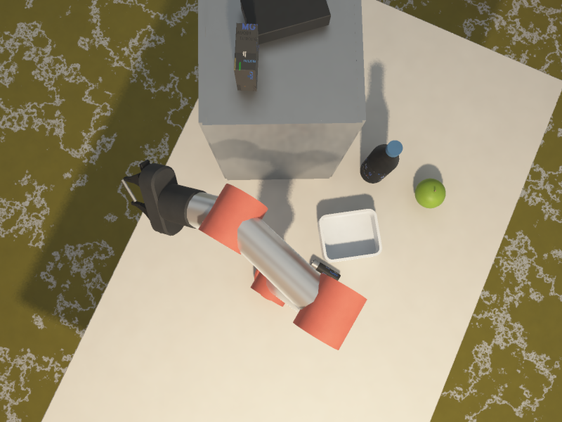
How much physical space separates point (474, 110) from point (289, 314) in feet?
2.138

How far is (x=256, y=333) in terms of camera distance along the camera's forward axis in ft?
4.004

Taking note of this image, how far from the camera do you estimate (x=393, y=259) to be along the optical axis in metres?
1.246

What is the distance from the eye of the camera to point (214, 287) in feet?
4.039

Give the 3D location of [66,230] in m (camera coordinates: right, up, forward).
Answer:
(-0.799, -0.072, 2.015)

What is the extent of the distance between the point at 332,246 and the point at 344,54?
533mm

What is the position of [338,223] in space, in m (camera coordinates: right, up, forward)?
(0.132, -0.028, 1.251)

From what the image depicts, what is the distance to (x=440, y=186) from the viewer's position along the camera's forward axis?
1.209 metres

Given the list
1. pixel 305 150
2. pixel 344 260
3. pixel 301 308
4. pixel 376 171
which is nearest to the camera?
pixel 301 308

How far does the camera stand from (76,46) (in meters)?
2.100

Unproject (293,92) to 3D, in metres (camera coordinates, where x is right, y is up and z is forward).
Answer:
(0.018, 0.177, 0.808)

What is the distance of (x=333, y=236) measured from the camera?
1247mm

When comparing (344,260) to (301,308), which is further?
(344,260)

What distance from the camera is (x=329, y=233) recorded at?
1248 millimetres

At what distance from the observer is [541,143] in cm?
208.8

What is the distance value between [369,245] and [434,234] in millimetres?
155

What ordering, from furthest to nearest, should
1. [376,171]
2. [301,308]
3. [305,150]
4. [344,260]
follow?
1. [344,260]
2. [376,171]
3. [305,150]
4. [301,308]

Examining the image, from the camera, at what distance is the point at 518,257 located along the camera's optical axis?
203.4cm

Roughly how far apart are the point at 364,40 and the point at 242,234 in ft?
2.402

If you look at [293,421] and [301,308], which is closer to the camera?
[301,308]

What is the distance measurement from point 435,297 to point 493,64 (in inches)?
22.72

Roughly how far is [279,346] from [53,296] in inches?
44.56
